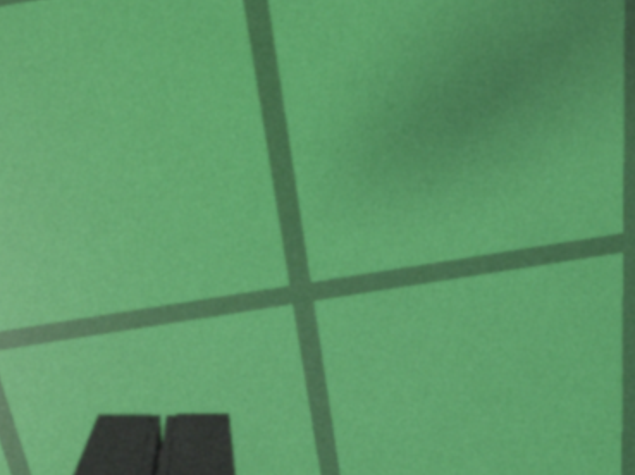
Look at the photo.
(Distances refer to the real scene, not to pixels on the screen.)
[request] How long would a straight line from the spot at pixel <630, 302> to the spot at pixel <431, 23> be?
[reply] 6.0 cm
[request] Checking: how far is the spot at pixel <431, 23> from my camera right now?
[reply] 11.3 cm
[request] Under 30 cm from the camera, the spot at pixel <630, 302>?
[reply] yes
